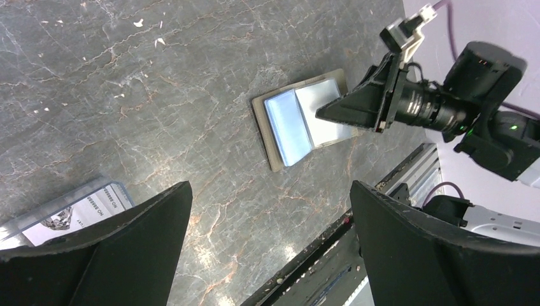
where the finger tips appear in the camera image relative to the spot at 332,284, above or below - above
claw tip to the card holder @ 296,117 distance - 25 centimetres
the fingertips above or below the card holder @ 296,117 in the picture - below
